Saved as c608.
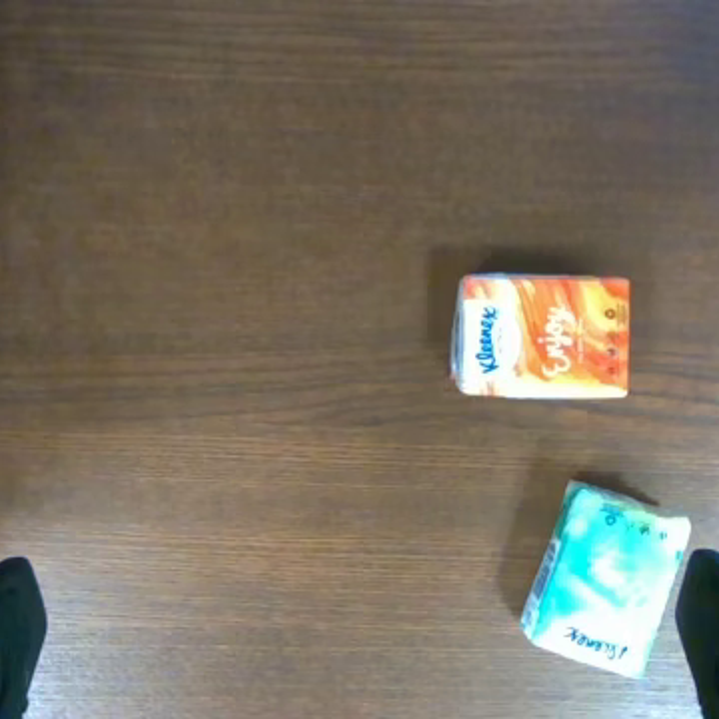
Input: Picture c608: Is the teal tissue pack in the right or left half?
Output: right
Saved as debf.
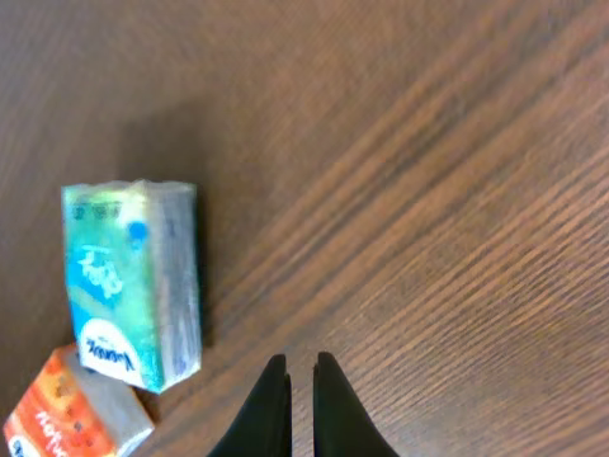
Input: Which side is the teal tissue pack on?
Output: left
